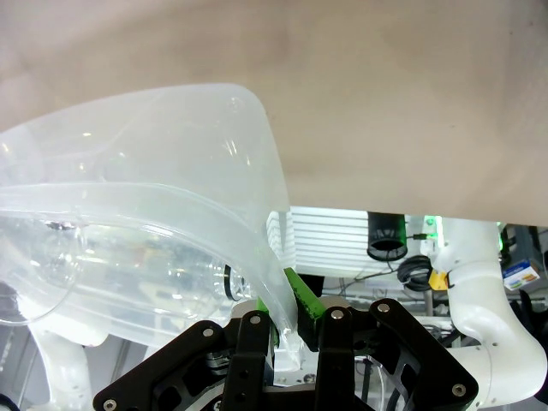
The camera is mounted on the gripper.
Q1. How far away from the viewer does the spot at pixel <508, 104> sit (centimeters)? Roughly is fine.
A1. 24 centimeters

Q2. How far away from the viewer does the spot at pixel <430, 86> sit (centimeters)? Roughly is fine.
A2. 26 centimeters

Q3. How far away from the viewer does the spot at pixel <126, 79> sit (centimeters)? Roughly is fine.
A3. 31 centimeters

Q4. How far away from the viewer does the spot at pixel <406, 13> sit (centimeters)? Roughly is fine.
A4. 21 centimeters

